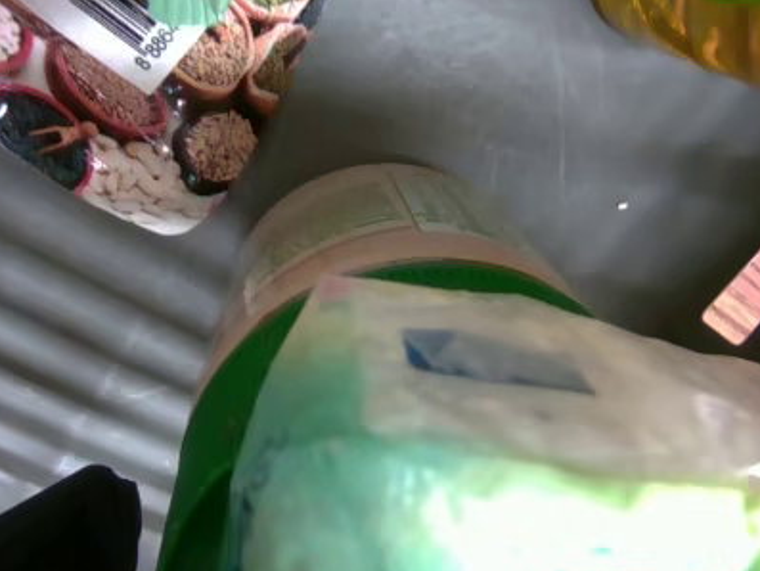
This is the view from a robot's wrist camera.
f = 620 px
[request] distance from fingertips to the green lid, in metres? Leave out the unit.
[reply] 0.039
